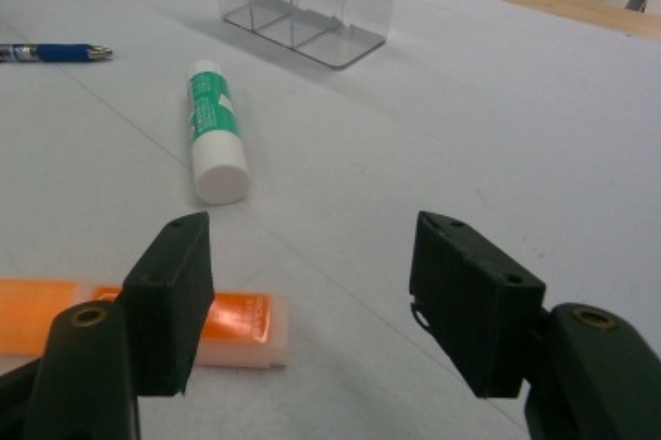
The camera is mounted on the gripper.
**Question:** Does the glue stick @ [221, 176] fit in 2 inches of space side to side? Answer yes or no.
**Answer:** Yes

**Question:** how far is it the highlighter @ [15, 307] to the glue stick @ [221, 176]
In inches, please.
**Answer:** About 3.7 inches

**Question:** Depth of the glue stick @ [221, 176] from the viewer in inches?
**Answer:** About 7.1 inches

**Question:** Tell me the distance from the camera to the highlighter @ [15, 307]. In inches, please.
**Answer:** About 5.6 inches

